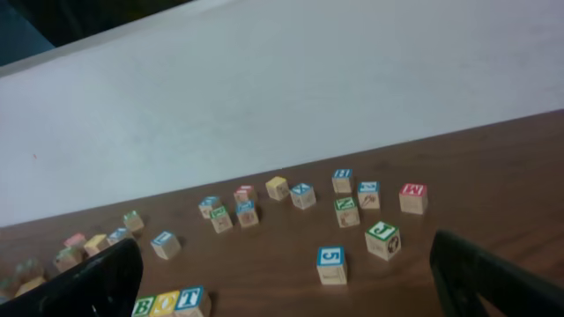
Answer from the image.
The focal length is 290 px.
Q: Report the depth value at the spot at column 412, row 61. Use meters. Answer in JSON.
A: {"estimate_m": 0.550}
Q: Would the spot at column 489, row 53 be farther from the viewpoint than the spot at column 451, row 209? Answer in JSON.
A: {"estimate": true}
Q: Under 0.3 m from the camera, the spot at column 280, row 273? Answer in JSON.
A: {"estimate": false}
Q: Depth estimate for the spot at column 243, row 20, please. Use meters. Answer in JSON.
A: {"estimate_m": 0.540}
Q: What depth does the camera see the spot at column 416, row 254 at? Use meters. Answer in JSON.
A: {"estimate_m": 0.341}
Q: What depth does the camera see the spot at column 276, row 222 at? Use meters. Answer in JSON.
A: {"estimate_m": 0.475}
Q: How much is the distance from the spot at column 276, row 222 to the spot at column 280, row 273? Use meters. Answer in JSON.
A: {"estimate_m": 0.112}
Q: dist the spot at column 416, row 254 to the spot at column 489, row 53? Use meters. Answer in JSON.
A: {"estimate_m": 0.439}
